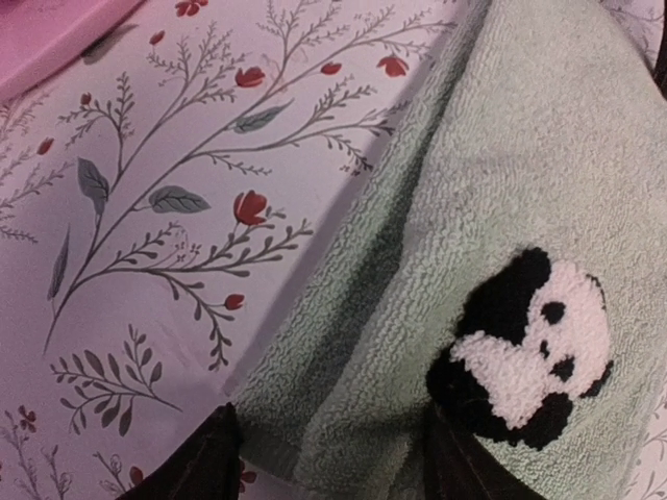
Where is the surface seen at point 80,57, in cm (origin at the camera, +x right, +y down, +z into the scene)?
(-12.2, -9.1, 12.7)

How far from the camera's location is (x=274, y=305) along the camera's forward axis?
10.7cm

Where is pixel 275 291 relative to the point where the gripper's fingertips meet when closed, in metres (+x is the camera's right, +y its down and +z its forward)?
(-0.017, -0.038, 0.014)

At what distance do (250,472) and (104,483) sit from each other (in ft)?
0.197

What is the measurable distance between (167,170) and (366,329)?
0.087 m

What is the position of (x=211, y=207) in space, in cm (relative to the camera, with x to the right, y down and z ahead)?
(-3.9, -1.2, 11.3)

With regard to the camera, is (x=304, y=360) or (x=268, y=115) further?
(x=268, y=115)

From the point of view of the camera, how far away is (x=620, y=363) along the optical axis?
0.277 feet

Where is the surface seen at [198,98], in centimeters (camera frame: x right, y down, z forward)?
(-5.0, -5.6, 12.1)

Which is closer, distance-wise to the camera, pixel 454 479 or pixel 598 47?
pixel 454 479

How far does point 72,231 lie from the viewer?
11.1 cm

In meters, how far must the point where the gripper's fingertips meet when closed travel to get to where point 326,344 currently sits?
0.024

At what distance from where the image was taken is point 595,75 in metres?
0.111

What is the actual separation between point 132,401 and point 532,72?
0.605 ft

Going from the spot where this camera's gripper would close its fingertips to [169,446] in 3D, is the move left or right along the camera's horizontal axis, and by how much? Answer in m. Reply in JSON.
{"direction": "left", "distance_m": 0.054}

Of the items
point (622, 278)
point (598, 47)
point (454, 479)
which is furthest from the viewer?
point (598, 47)

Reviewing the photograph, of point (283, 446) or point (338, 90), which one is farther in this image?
point (338, 90)

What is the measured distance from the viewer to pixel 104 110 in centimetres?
12.1

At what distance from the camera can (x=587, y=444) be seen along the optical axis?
0.264 feet

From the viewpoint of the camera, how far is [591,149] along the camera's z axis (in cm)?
10.1

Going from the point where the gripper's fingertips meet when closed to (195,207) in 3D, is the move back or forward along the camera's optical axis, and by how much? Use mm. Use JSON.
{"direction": "forward", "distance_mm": 19}

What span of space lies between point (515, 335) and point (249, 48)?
0.139 meters

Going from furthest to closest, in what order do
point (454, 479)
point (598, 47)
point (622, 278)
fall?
point (598, 47) > point (622, 278) > point (454, 479)

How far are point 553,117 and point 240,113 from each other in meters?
0.113

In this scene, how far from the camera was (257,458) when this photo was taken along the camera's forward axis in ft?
0.309

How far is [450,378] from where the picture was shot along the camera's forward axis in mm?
84

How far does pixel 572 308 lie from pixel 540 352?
0.017 meters
